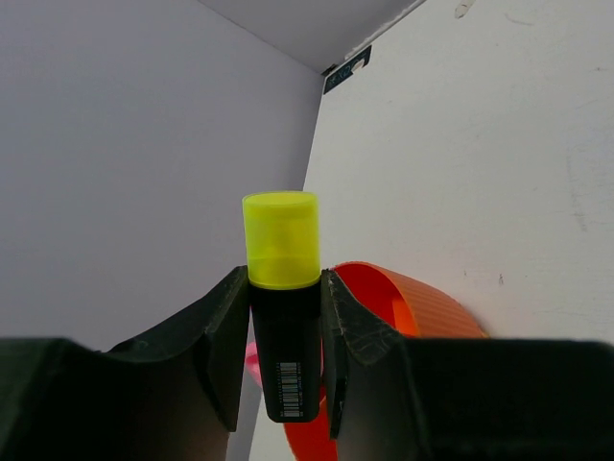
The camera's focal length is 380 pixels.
[request] Where along the depth axis is point (102, 60), counting from the camera, in millimetres?
[reply] 488
[request] Depth of point (394, 69) from the viewer, in millimetres?
[reply] 471
[request] Depth of point (128, 128) minus depth of point (219, 318), in millimetres?
[reply] 404
[request] At what distance from the camera does point (267, 323) appear, in millimetres?
[reply] 136
[request] I want to know how far point (391, 170) is from the camera. In millimetres, please.
[reply] 419
[request] How far does the camera sit from point (210, 360), in millimetres?
[reply] 74
